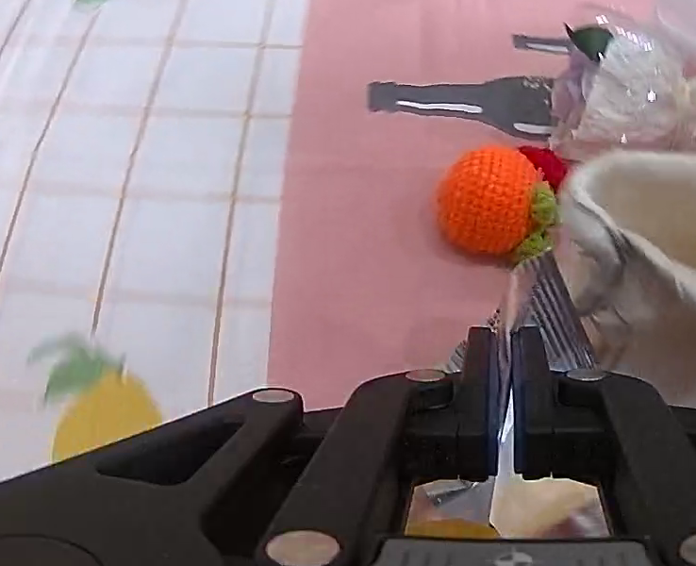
What is the depth value of the spot at [8, 438] in inches? Round it.
Roughly 9in
Not the pixel distance, the real one: how far is the orange crocheted ball at [494, 201] from the spot at [345, 533] in inches? Round it.
Roughly 8in
I want to know how far the spot at [353, 360] is from the camera. Measure in inches. Round it.
Roughly 10in
i need the depth for the orange crocheted ball at [494, 201]
Measure in inches. Round it.
Roughly 10in
Pick the nearer of the spot at [345, 533] and the spot at [24, 83].
The spot at [345, 533]
